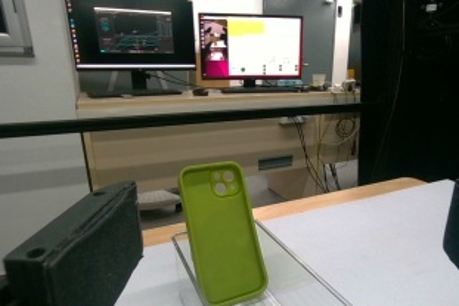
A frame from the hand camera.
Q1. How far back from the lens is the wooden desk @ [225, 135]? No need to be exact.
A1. 157 centimeters

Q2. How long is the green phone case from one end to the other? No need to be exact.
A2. 15 centimeters

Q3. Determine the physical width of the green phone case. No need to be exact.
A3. 8 centimeters

